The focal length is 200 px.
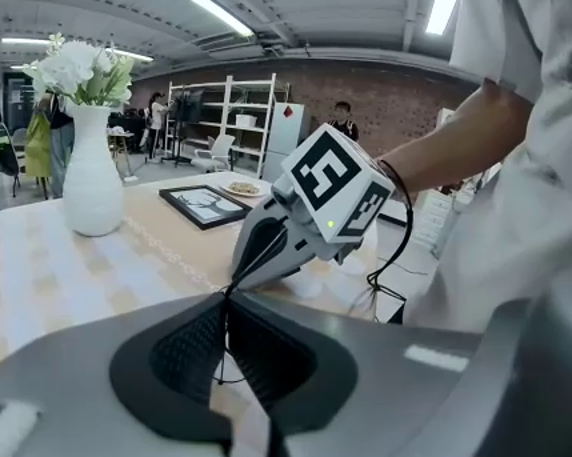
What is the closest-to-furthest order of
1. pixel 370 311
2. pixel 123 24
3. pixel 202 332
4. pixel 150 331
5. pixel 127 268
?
1. pixel 150 331
2. pixel 202 332
3. pixel 127 268
4. pixel 370 311
5. pixel 123 24

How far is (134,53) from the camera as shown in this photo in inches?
108.76

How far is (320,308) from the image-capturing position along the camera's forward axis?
266 mm

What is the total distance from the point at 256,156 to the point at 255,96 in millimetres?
1310

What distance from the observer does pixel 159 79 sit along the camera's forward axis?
12.350 ft

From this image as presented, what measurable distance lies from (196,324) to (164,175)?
3641 mm

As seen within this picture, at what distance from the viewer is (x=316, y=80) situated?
3.216 metres

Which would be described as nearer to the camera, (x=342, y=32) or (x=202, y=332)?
(x=202, y=332)

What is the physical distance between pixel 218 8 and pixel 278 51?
170.6 centimetres

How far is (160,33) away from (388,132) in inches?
182.99

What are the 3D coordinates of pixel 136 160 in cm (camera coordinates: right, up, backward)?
(-303.9, 136.9, -319.7)

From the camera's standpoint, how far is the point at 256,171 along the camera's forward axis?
3.662m

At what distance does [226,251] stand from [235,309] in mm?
223

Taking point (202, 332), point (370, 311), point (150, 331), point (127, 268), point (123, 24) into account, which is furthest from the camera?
point (123, 24)

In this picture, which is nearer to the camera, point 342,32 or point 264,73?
point 342,32

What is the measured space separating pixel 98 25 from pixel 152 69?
233.2cm

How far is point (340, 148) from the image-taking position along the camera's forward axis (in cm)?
16.3

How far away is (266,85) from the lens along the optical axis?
3.165 m

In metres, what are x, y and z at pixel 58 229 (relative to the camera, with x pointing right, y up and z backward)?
(-0.363, -0.021, -0.194)

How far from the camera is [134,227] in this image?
28.4cm

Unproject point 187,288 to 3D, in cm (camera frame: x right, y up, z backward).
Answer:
(-11.6, -7.8, -22.3)

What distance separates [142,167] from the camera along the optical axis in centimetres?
301.2

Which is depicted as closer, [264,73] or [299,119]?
[299,119]
